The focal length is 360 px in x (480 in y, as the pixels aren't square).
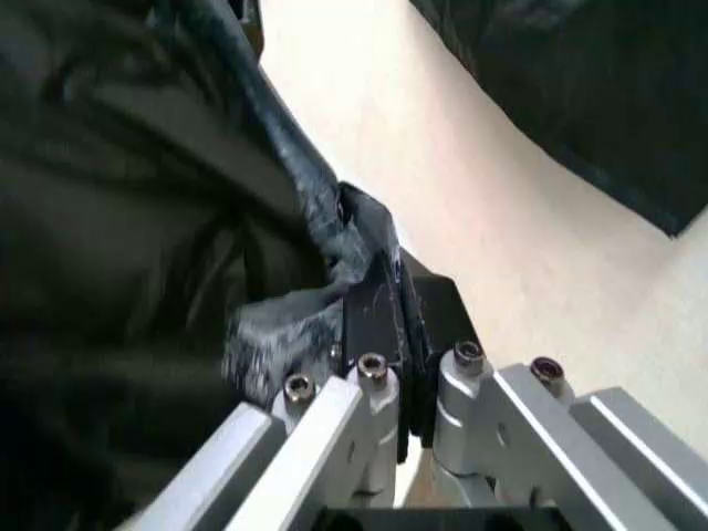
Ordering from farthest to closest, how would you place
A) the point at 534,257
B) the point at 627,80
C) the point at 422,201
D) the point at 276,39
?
1. the point at 276,39
2. the point at 422,201
3. the point at 534,257
4. the point at 627,80

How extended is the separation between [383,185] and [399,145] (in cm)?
6.4

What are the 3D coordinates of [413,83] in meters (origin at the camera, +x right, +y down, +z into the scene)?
(0.076, -0.161, 0.424)

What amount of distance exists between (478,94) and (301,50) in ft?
1.094

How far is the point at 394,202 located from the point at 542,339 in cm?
23.6

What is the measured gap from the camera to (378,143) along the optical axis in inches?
19.99

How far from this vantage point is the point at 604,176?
250 mm

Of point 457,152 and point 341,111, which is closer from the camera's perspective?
point 457,152

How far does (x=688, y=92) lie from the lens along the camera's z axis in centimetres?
20.6

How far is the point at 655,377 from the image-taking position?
30.1 cm

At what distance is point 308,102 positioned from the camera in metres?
0.622

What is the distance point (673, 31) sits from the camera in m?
0.201

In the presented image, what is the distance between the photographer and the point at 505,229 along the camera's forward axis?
382 mm

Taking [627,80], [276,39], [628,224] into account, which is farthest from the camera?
[276,39]

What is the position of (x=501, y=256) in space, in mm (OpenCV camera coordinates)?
(169, -8, 395)

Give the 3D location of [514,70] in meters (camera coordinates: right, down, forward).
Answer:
(0.131, -0.115, 0.281)

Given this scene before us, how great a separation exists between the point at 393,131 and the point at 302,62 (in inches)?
8.51

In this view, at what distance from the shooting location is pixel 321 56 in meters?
0.548

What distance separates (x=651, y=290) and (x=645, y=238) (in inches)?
1.28

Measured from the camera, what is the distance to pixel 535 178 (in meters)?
0.337

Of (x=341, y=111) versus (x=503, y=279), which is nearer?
(x=503, y=279)

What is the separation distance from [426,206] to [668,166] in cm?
26.6

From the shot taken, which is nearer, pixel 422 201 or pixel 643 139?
pixel 643 139
